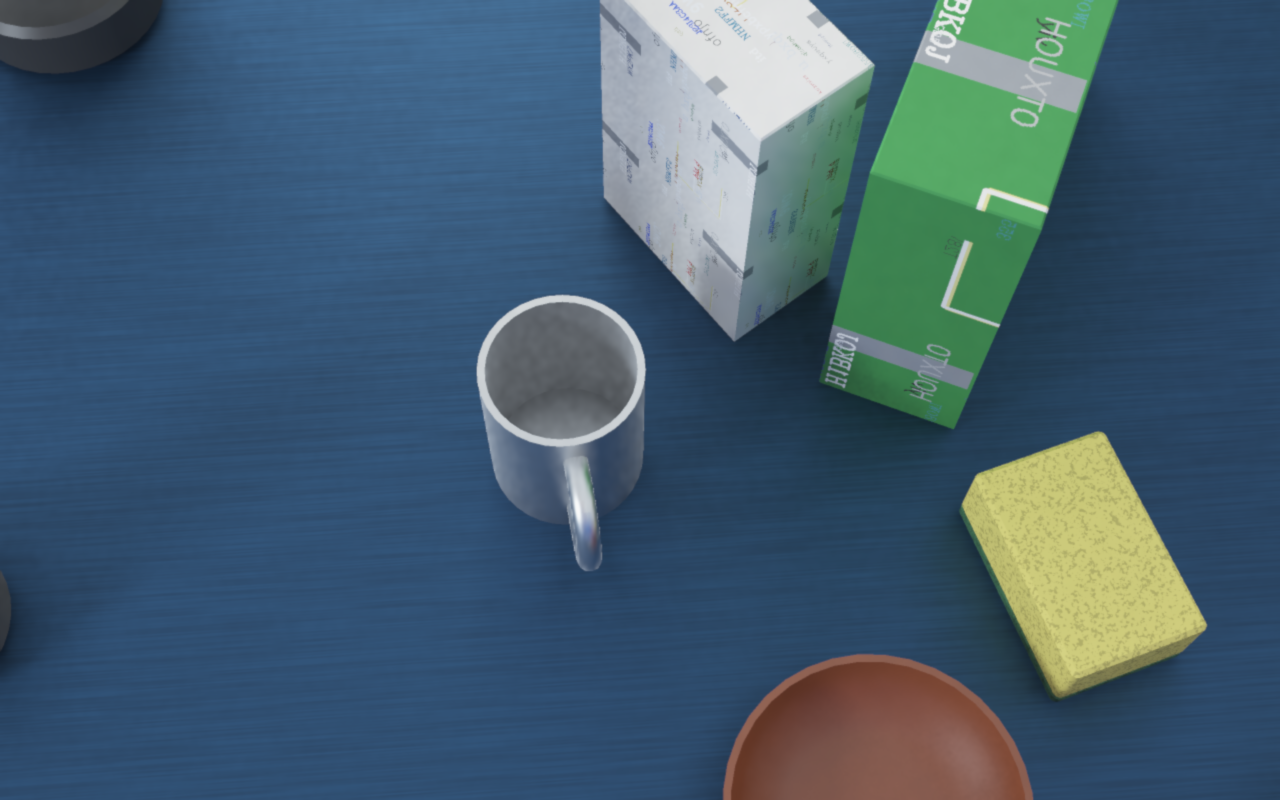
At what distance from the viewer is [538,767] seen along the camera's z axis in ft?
2.236

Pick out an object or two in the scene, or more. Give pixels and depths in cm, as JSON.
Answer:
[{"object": "mug", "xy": [564, 395], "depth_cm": 74.8}, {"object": "box", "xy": [960, 197], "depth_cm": 59.4}]

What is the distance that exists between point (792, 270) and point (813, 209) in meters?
0.046

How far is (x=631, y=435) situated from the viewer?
26.67 inches

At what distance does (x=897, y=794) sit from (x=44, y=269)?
454mm

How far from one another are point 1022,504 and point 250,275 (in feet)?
1.200

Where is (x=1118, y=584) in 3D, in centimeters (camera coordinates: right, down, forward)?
(19.4, 7.5, 67.5)

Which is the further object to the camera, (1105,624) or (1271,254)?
(1271,254)

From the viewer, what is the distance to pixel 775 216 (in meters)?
0.682

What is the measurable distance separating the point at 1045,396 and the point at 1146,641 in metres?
0.134

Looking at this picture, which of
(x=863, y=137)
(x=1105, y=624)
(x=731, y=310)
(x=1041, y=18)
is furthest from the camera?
(x=863, y=137)

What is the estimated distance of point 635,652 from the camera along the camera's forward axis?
0.702m

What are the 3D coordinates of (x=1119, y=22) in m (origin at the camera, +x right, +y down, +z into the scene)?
(0.243, -0.191, 0.844)

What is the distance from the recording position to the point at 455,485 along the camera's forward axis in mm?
734

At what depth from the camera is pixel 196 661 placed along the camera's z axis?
0.699 metres

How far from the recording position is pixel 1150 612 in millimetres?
671

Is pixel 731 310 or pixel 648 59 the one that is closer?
pixel 648 59

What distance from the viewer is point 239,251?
783mm
